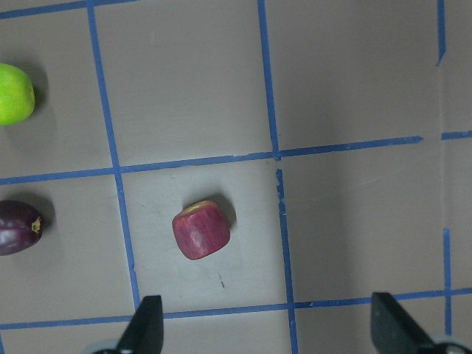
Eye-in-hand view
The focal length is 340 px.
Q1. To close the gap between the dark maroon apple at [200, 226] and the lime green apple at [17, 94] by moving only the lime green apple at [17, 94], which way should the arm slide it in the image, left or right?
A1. right

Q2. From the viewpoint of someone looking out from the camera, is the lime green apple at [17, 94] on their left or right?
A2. left

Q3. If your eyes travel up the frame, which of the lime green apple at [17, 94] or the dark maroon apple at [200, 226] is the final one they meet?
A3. the lime green apple

